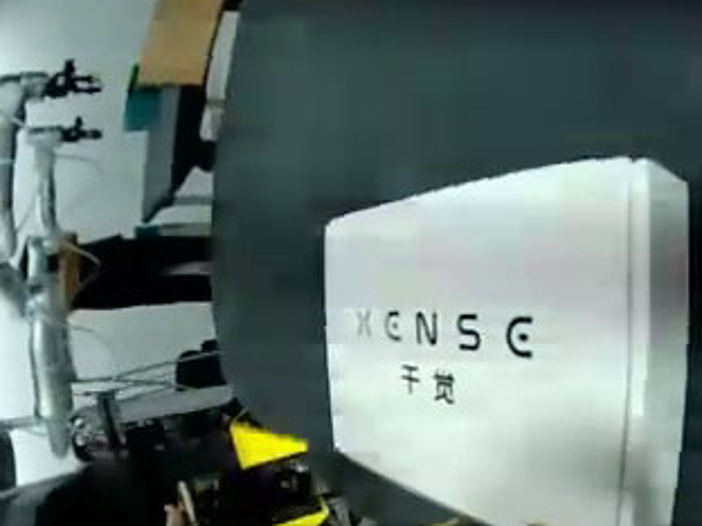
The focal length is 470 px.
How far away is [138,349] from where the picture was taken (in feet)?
8.926

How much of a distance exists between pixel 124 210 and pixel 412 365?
9.713 feet

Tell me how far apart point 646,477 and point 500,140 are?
172 millimetres

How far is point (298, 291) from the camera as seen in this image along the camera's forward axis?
440 millimetres

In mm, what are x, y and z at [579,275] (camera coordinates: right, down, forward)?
(73, 3, 139)

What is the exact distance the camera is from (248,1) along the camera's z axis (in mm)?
681

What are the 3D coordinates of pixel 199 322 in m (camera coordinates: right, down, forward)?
(-1.005, 0.346, 2.964)

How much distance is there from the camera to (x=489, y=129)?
0.233 metres

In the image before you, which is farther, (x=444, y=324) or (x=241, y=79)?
(x=241, y=79)

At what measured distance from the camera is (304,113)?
43.8 centimetres

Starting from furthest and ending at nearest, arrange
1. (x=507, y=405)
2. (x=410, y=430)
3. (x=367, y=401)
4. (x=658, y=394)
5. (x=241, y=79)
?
(x=241, y=79) → (x=367, y=401) → (x=410, y=430) → (x=507, y=405) → (x=658, y=394)

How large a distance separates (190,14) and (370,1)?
1.015 metres

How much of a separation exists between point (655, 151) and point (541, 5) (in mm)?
105

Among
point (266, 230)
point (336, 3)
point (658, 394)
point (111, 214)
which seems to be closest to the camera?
point (658, 394)

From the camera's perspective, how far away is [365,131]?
1.115ft

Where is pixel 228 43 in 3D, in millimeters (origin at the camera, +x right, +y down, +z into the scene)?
(-742, -1210, 2367)

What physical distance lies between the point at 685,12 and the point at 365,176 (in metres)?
0.235

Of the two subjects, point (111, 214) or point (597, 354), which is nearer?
point (597, 354)

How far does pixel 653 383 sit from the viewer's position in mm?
122

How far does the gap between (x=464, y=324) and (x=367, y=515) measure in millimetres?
244

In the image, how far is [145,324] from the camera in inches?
109.04

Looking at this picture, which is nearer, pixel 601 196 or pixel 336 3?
pixel 601 196

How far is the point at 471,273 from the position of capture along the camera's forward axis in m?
0.183
